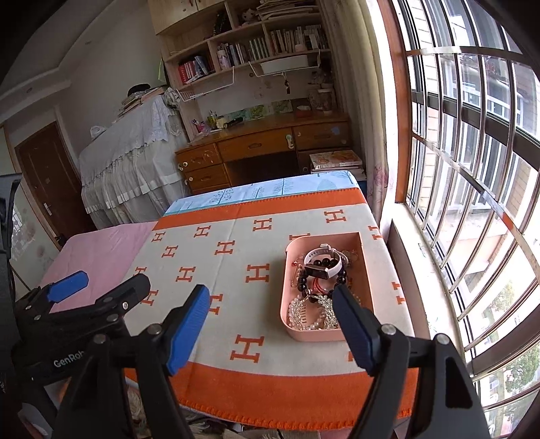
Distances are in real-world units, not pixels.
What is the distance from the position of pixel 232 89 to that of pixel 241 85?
8.9 cm

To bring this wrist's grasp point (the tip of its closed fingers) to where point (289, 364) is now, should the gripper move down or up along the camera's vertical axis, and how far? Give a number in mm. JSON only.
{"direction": "down", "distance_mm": 150}

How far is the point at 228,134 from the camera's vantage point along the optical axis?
121.0 centimetres

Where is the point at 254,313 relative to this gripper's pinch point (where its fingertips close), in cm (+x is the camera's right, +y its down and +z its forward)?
(-2.8, 9.9, 20.0)

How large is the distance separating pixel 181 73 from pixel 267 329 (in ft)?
6.126

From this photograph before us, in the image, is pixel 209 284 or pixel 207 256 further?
pixel 207 256

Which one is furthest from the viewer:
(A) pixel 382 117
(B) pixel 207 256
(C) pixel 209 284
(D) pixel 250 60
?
(D) pixel 250 60

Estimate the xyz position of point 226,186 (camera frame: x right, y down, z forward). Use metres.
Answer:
(-0.320, -0.334, 1.448)

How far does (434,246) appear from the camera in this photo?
683 mm

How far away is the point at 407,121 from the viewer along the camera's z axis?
0.694 metres

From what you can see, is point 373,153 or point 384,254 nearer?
point 384,254

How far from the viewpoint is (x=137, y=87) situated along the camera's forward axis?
3.921ft

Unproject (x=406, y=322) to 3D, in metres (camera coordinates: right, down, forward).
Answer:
(0.206, 0.136, 0.242)

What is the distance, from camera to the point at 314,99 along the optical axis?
1282 mm

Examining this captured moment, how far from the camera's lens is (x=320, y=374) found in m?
0.226

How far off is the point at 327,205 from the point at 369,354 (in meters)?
0.470

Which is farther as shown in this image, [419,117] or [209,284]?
[419,117]

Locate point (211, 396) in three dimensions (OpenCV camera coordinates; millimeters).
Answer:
(-88, 242, 224)

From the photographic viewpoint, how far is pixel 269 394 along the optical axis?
0.717 ft

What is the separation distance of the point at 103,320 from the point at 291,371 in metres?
0.249

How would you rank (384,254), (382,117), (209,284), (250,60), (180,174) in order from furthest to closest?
(180,174) > (250,60) > (382,117) > (209,284) > (384,254)

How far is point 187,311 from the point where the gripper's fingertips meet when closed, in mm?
58

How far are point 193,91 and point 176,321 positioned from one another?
73.65 inches

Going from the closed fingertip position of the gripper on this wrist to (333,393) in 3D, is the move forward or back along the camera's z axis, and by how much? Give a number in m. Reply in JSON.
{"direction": "forward", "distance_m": 0.071}

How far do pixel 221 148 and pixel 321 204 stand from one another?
0.996 metres

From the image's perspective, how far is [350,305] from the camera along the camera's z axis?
3.52 inches

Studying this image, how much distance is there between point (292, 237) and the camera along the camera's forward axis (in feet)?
1.474
